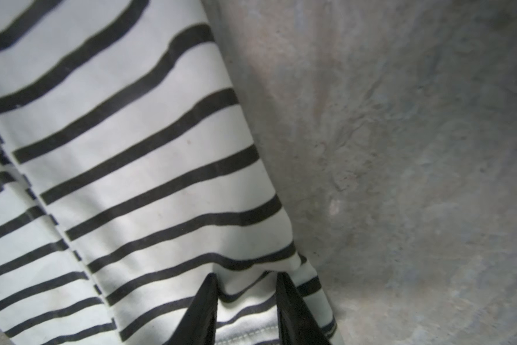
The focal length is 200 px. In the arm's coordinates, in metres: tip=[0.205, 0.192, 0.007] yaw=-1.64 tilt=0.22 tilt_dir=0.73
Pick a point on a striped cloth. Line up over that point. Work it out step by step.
Striped cloth: pixel (119, 198)
Going straight down, the gripper lands at: (243, 284)
Gap right in the picture ~ -0.052 m
Gap up in the picture ~ 0.042 m
Picture right, in the arm's axes = (cos(yaw), sin(yaw)) = (cos(-1.64), sin(-1.64)) = (-0.069, -0.998)
Picture up, in the arm's axes = (-sin(yaw), cos(yaw)) = (0.998, -0.069)
Move = gap right * picture right + gap up * picture up = -0.052 * (-0.069, -0.998) + 0.042 * (0.998, -0.069) = (0.046, 0.049) m
Target = tip + move = (0.205, 0.192) + (0.046, 0.049) = (0.251, 0.241) m
Length of the move = sqrt(0.046**2 + 0.049**2) = 0.067 m
Lined up before moving (within 0.02 m)? 0.067 >= 0.02, so no
